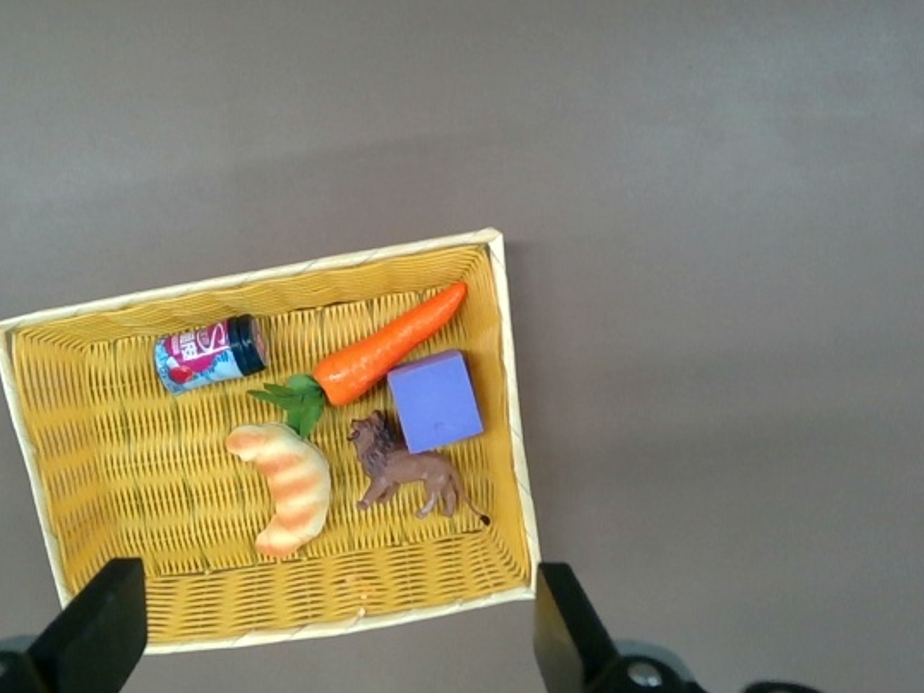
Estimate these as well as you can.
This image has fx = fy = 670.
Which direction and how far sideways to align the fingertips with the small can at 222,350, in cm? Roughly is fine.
Estimate: 12 cm left.

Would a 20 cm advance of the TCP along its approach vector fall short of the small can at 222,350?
Yes

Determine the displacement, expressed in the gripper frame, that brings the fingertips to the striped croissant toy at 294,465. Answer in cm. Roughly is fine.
Move the gripper 6 cm left, 9 cm down and 36 cm forward.

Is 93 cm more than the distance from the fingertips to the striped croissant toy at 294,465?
Yes

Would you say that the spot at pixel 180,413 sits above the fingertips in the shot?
Yes.

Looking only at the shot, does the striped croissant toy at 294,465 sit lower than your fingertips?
No.

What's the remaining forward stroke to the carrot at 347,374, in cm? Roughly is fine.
36 cm or so.

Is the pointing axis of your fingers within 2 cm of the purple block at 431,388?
No

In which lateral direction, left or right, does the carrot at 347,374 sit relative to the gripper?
Going by the photo, left.

